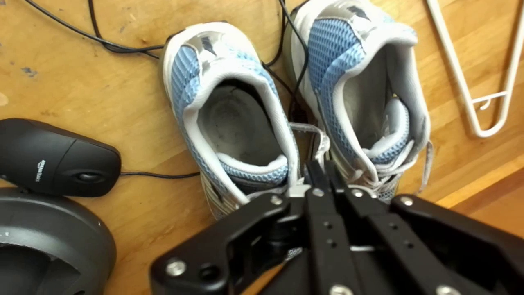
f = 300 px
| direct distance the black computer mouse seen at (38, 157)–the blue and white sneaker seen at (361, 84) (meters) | 0.278 |
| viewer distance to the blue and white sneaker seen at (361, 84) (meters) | 0.263 |
